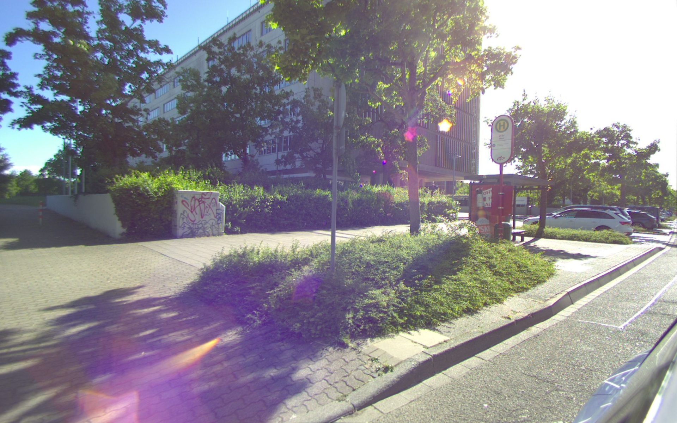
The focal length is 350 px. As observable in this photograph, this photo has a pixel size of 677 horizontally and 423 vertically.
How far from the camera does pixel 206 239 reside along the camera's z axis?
10.8 metres

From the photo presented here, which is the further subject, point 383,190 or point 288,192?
point 383,190

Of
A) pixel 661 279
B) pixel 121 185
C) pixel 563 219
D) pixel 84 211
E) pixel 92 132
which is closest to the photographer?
pixel 661 279

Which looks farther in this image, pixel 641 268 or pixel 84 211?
pixel 84 211

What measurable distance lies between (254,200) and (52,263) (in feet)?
24.4

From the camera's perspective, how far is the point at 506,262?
6473 millimetres

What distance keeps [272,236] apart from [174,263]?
5.07m

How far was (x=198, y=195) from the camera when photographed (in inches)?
461

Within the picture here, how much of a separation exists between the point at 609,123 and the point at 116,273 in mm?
28842

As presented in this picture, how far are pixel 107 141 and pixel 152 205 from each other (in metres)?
6.81

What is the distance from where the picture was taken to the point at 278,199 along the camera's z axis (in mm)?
14704

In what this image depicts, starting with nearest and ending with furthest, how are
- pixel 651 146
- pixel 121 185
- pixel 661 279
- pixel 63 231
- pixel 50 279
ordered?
pixel 50 279, pixel 661 279, pixel 121 185, pixel 63 231, pixel 651 146

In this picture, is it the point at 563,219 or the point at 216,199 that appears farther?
the point at 563,219

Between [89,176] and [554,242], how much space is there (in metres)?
17.9

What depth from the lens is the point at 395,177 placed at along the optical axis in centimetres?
4349

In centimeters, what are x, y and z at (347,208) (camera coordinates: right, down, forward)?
(70, 4, 1759)

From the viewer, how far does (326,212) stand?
16373mm

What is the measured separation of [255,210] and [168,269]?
288 inches

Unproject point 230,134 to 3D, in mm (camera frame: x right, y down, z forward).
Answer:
(-5697, -3884, 19297)

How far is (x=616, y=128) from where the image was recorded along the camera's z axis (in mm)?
23218

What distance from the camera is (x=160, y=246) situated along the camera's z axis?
923 cm

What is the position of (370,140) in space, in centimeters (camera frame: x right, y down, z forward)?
(229, -410, 2221)

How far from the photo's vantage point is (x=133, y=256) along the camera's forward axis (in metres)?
7.97
